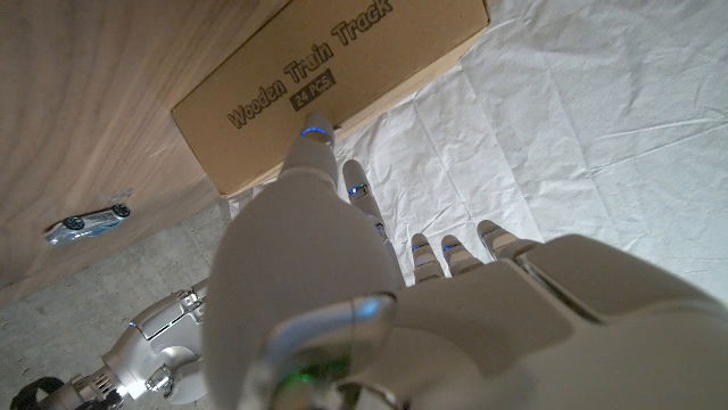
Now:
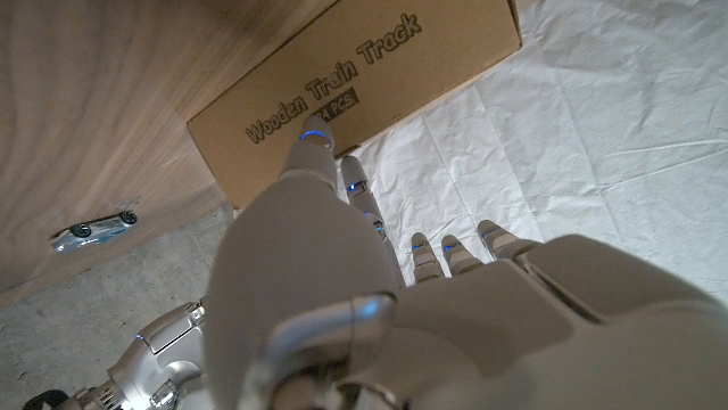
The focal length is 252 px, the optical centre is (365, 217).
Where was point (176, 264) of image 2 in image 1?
[175, 260]
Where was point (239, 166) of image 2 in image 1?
[223, 152]
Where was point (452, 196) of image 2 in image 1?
[445, 184]
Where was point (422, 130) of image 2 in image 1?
[414, 119]
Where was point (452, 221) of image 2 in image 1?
[446, 209]
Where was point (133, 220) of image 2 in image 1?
[126, 213]
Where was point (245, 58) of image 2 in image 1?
[222, 42]
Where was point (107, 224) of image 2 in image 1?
[100, 217]
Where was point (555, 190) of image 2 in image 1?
[547, 175]
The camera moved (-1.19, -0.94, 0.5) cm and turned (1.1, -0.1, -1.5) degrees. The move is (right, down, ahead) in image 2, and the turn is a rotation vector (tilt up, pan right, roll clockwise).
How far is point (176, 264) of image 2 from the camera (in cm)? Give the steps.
In image 1: (175, 260)
Lens distortion: small
Without the rotation = (175, 260) rotated by (-1.1, 0.1, 1.5) degrees = (174, 260)
Shift in y = 260 - 264 = -4 px, too small to triangulate
Depth by eye ≈ 72.2 cm
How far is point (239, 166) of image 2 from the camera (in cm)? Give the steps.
In image 1: (223, 152)
Lens distortion: small
Without the rotation = (223, 152) rotated by (-1.1, 0.1, 1.5) degrees = (226, 154)
Shift in x = 226 - 239 = -13 px
Pixels from centre = 226 - 365 = -139 px
Depth = (focal length * move right - pixels from centre * move ahead) / shift = (252 * (-1.19) - (-139) * 0.5) / (-13) = (-299.88 - (-69.5)) / (-13) = -230.38 / (-13) = 17.7 cm
